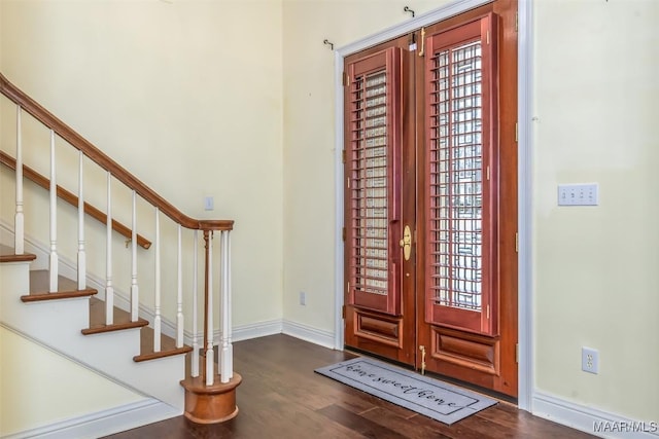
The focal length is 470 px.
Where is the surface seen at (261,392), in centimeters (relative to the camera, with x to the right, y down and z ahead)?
(-42, 106, 287)

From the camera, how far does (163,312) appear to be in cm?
358

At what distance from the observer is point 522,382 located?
260 cm

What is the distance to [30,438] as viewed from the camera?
7.04 feet

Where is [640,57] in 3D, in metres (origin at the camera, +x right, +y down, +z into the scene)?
(1.44, -0.75, 2.17)

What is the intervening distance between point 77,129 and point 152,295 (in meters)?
1.31

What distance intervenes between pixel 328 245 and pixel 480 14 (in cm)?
201

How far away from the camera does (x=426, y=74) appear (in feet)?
9.93

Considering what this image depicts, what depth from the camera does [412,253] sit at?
125 inches

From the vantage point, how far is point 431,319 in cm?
299

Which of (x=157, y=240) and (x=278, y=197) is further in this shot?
(x=278, y=197)

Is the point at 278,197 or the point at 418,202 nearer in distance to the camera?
the point at 418,202

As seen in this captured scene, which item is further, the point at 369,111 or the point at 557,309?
the point at 369,111

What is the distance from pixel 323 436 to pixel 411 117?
6.76 ft

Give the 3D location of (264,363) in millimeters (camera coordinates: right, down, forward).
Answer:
(-477, 1051, 3416)

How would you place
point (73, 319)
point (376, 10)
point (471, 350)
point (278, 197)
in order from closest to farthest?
point (73, 319)
point (471, 350)
point (376, 10)
point (278, 197)

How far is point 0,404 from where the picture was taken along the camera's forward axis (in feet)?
6.84

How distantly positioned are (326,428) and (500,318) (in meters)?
1.16

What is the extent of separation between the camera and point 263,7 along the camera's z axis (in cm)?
417

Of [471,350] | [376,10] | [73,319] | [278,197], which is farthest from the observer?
[278,197]

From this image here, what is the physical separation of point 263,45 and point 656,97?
10.1ft

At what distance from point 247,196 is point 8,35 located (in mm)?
1979

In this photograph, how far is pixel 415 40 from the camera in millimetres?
3178
